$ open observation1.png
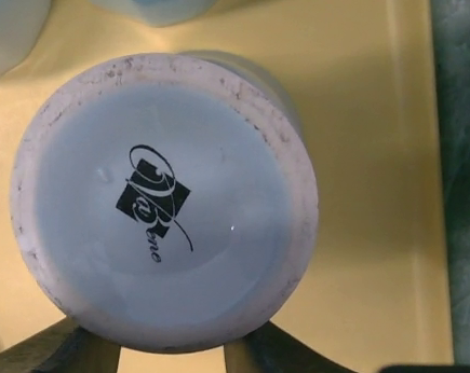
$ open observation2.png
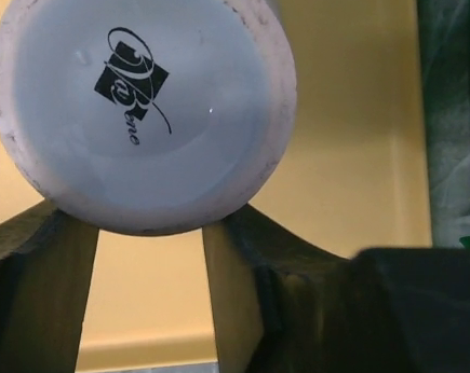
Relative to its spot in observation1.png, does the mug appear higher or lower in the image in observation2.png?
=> higher
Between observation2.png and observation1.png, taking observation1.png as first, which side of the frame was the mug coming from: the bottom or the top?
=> the bottom
